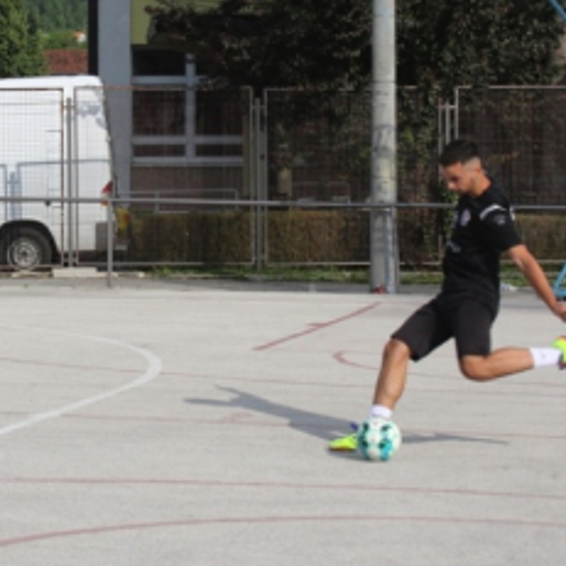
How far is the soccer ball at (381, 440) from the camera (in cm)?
835.9
